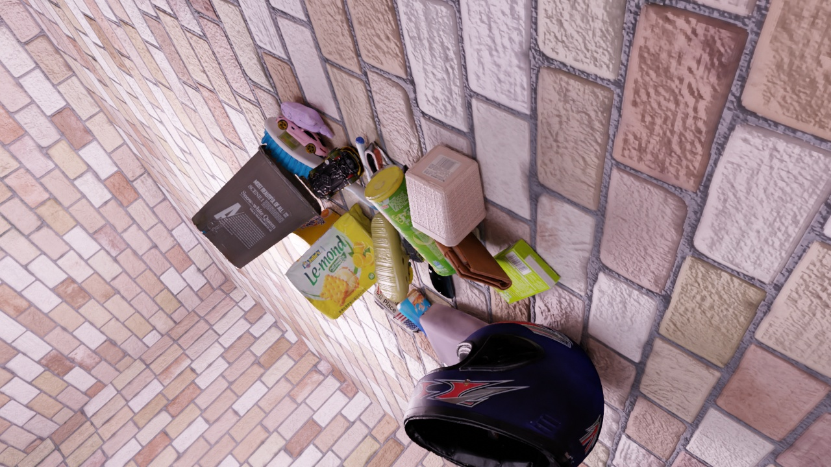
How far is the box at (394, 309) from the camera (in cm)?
145.3
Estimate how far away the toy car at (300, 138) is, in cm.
115.1
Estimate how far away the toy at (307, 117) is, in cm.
110.2
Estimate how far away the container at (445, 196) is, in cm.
87.2
